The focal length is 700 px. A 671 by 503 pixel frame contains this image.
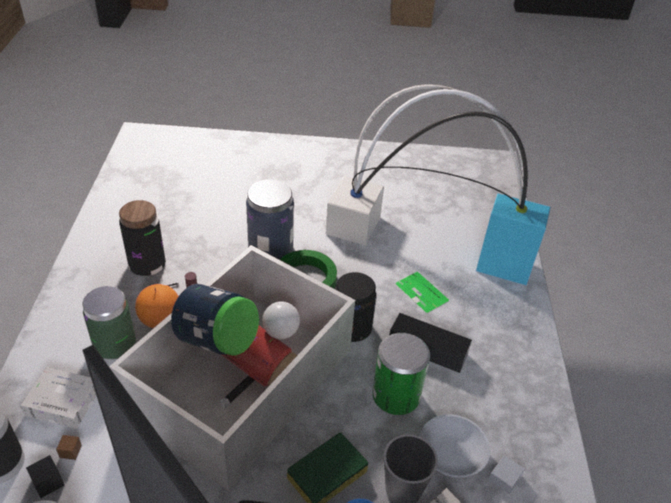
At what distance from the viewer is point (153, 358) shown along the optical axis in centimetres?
101.3

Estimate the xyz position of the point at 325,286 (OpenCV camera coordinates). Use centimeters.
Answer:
(-1.6, 5.3, 107.1)

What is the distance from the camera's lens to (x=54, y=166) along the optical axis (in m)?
2.51

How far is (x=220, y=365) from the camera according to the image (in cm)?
109.6

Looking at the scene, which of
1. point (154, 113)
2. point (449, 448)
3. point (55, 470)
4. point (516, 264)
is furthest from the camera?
point (154, 113)

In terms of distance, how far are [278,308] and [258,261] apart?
12.6 centimetres

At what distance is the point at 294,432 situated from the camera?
102.1 centimetres

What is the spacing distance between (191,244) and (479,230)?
55.2 cm

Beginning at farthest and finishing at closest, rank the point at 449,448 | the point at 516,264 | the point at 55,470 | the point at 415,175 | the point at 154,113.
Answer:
the point at 154,113, the point at 415,175, the point at 516,264, the point at 449,448, the point at 55,470

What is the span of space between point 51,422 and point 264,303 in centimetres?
37.5

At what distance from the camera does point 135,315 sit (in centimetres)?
116.6

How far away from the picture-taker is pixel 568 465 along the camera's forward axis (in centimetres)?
100.4

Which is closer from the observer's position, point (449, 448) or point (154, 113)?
point (449, 448)

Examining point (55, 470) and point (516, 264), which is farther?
point (516, 264)

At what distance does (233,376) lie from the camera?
1083mm

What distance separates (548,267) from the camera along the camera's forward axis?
226.0 cm

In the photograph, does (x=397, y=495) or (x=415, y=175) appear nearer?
(x=397, y=495)

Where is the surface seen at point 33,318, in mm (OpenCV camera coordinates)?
(-495, 111, 1150)

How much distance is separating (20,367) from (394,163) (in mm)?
836

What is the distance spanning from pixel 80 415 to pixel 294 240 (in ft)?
1.63

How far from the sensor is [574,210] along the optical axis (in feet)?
8.14

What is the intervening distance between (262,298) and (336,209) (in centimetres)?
22.4

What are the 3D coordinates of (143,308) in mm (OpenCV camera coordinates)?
(-302, 91, 1106)
